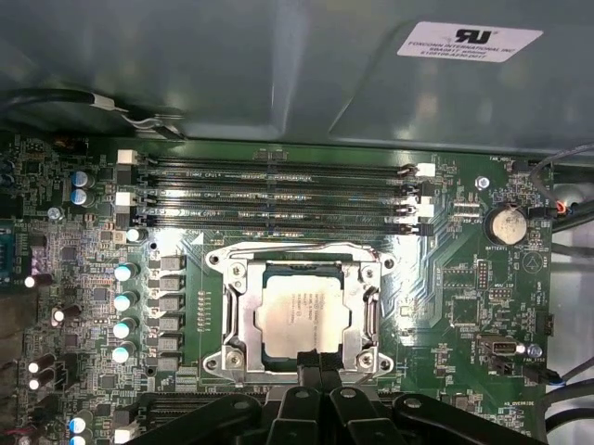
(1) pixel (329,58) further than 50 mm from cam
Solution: Yes
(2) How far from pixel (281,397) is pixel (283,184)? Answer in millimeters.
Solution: 114 mm
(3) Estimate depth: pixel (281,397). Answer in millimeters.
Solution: 113 mm
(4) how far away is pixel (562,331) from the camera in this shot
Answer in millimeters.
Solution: 227 mm
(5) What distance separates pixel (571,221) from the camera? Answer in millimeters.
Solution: 221 mm
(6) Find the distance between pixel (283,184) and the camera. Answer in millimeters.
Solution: 198 mm
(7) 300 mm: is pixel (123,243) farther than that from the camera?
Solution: No
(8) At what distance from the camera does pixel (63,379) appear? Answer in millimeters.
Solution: 184 mm
